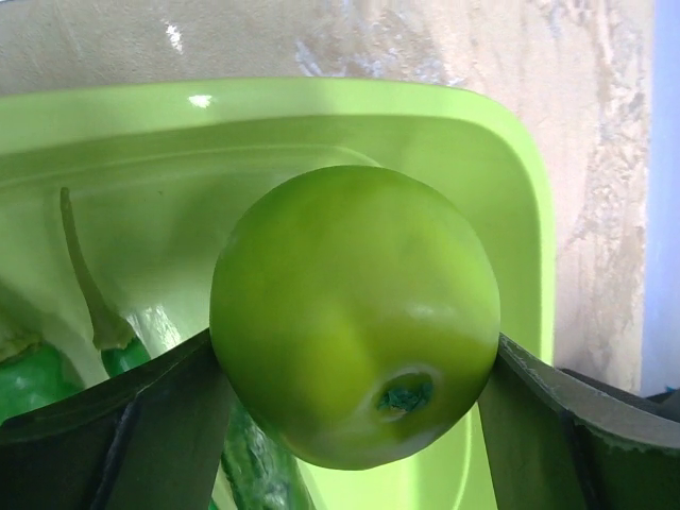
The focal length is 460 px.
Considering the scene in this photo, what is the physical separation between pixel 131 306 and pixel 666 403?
0.34m

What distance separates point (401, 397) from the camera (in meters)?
0.10

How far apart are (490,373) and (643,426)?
0.05 m

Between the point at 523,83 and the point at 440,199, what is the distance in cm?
19.2

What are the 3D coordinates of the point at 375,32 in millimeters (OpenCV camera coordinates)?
(16, -99, 203)

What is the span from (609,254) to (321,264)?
1.226 feet

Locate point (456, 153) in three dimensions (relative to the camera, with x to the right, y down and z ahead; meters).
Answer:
(0.040, -0.035, 0.154)

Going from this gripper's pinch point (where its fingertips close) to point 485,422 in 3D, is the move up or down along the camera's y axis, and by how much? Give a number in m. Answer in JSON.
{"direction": "down", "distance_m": 0.022}

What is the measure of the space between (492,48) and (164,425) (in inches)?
9.46

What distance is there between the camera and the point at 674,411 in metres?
0.29

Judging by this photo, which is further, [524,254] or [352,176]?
[524,254]

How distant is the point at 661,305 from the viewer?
1.523 ft

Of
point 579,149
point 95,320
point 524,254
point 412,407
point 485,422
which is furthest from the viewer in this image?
point 579,149

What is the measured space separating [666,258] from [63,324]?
50.8cm

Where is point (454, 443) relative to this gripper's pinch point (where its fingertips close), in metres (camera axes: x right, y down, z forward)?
(0.059, 0.082, 0.107)

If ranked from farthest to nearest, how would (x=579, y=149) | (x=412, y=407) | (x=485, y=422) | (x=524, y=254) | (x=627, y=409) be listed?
1. (x=579, y=149)
2. (x=524, y=254)
3. (x=485, y=422)
4. (x=412, y=407)
5. (x=627, y=409)

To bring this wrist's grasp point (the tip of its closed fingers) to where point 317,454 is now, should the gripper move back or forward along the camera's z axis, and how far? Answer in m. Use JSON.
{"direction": "back", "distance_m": 0.039}

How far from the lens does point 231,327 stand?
106mm

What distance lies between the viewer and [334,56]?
0.19 m

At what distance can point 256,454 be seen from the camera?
18.4 cm

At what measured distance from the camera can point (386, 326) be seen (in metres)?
0.10

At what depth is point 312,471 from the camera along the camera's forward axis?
0.23 metres

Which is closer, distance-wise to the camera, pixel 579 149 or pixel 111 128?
pixel 111 128

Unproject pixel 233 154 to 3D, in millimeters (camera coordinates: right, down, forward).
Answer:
(-38, -36, 170)

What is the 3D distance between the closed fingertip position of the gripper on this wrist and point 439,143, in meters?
0.07

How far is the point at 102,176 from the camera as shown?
14.8 cm

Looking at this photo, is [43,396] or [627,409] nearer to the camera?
[627,409]
